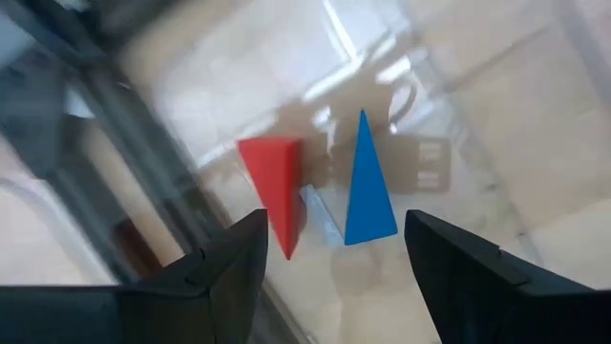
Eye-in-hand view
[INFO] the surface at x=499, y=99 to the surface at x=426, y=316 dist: 12.9 cm
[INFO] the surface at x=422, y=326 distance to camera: 18.6 cm
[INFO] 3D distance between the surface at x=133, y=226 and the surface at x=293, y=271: 10.7 cm
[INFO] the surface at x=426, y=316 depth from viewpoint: 18.5 cm
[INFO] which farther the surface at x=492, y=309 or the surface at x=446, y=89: the surface at x=446, y=89
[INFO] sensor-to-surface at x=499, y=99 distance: 15.8 cm
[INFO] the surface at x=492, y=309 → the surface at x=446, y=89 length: 12.5 cm
